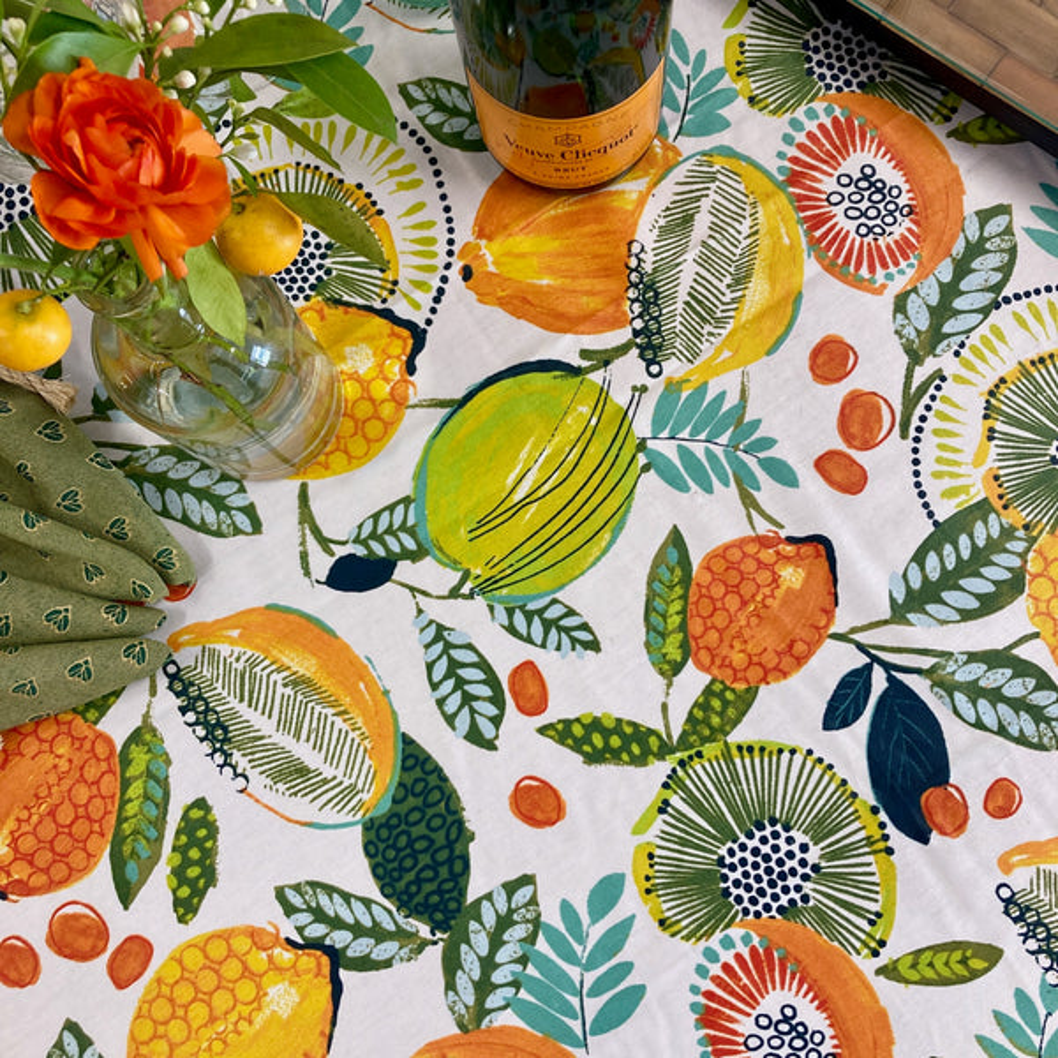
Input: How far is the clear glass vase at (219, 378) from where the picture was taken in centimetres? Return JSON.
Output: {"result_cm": 65.5}
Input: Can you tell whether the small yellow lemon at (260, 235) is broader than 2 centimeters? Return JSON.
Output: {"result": true}
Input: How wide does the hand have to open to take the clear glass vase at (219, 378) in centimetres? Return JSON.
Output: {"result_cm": 8.1}
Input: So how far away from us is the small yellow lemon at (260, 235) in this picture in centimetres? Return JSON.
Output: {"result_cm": 55.0}
